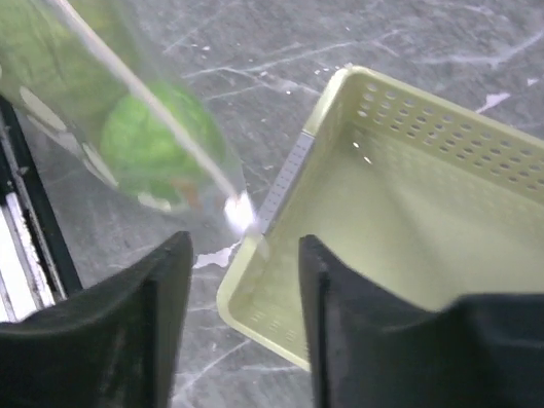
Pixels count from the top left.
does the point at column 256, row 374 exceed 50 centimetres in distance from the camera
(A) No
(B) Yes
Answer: (A)
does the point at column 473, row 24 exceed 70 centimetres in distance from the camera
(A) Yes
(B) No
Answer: (B)
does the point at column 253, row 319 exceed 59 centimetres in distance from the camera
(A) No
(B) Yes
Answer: (A)
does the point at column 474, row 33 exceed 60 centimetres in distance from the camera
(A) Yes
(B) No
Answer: (B)
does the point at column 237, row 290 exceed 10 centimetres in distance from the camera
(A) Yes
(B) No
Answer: (A)
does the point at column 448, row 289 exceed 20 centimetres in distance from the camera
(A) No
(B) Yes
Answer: (B)
